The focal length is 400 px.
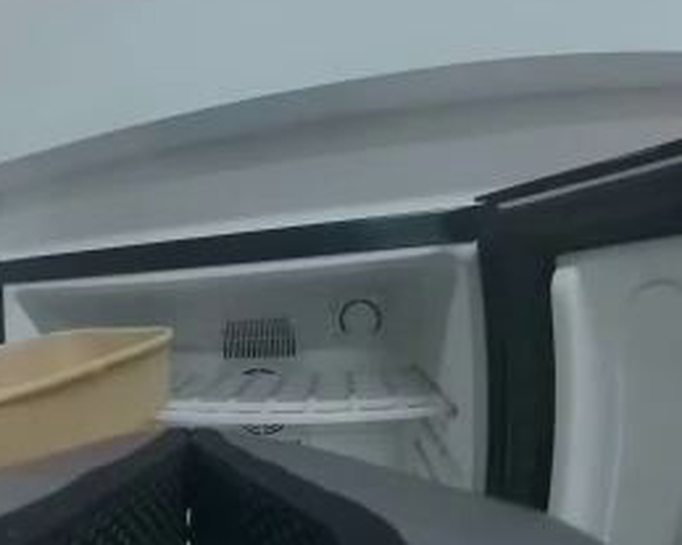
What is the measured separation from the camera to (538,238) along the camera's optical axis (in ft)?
0.665

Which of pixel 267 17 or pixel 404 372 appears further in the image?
pixel 267 17

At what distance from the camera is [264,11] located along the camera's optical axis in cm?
53.8

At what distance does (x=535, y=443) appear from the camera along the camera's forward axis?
0.670 feet

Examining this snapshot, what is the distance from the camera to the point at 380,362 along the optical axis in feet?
1.490

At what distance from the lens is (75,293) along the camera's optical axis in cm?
28.0

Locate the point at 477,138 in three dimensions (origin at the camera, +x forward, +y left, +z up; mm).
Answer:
(681, -239, 220)

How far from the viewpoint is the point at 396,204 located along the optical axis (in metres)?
0.678

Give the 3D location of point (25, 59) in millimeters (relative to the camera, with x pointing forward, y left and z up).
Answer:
(534, 576, 422)

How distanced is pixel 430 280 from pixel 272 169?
17.60 inches

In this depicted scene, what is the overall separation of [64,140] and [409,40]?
576 millimetres

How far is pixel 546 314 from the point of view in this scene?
19.9 centimetres

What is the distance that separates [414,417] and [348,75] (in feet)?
1.482

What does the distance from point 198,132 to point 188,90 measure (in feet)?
0.302

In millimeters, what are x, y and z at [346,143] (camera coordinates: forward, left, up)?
(683, -16, 220)

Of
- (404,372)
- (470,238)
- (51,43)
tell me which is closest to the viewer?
(470,238)

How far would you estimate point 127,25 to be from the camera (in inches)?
21.11

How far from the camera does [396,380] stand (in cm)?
39.0

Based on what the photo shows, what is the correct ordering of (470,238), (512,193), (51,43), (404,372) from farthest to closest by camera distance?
(51,43) → (404,372) → (470,238) → (512,193)

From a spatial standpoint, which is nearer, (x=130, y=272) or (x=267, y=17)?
(x=130, y=272)

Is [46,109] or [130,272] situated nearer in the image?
[130,272]

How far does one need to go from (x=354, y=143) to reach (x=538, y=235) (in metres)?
0.526

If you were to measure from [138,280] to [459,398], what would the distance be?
0.247m
